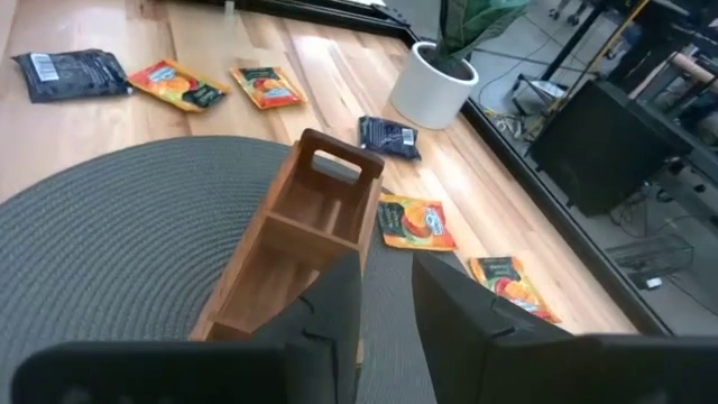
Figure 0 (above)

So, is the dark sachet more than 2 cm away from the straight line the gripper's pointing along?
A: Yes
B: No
A
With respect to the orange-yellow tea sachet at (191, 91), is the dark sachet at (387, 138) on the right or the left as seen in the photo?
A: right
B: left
A
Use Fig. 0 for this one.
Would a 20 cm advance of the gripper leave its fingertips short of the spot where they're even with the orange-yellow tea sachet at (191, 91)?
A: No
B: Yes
B
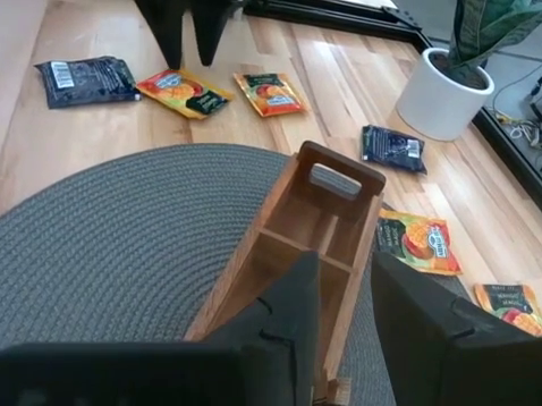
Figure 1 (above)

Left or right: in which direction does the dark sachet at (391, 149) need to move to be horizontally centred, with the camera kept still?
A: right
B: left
B
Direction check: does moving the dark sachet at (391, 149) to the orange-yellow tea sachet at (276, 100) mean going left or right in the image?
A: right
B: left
B
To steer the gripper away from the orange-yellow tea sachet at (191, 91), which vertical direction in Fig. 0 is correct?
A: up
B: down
B
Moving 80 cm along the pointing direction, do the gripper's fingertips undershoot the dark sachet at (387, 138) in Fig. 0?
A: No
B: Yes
A
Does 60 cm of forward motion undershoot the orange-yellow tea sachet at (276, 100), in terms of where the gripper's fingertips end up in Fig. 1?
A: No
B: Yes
A
